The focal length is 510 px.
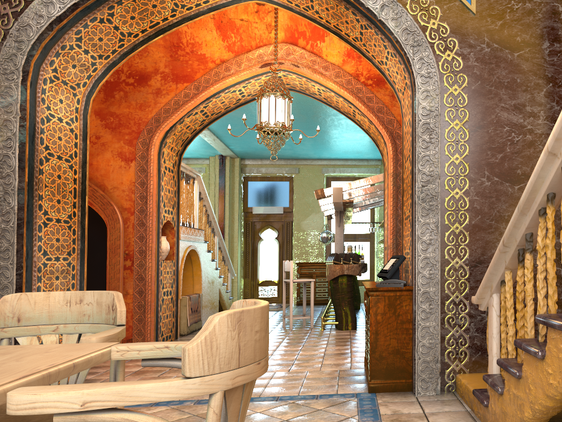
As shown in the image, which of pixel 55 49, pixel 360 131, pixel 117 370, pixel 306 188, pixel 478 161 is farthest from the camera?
pixel 306 188

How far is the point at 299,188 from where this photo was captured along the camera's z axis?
1619 cm

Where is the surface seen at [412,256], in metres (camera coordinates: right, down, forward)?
(1.29, 0.44, 4.96)

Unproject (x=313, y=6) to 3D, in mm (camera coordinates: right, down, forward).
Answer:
(339, -2258, 5956)

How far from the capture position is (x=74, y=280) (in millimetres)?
6181

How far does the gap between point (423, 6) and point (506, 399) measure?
12.6 feet

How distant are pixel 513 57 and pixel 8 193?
192 inches

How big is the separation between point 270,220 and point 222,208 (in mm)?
1520

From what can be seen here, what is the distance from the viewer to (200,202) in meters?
11.5

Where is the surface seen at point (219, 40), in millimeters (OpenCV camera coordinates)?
(-920, -2582, 8499)

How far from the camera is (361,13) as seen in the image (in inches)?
209

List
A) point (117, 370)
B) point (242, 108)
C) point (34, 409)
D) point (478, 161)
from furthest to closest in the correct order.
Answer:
point (242, 108) → point (478, 161) → point (117, 370) → point (34, 409)

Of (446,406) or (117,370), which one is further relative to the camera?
(446,406)

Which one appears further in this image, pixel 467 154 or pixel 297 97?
pixel 297 97

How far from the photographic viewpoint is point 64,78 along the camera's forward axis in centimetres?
603

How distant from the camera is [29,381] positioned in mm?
1577

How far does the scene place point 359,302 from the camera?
1343 centimetres

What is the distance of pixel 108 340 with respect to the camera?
2.37m

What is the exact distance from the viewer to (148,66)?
8773 millimetres

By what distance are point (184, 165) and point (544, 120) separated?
22.1 ft

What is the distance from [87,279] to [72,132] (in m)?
3.86

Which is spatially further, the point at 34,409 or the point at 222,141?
the point at 222,141

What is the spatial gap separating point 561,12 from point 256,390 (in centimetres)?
492
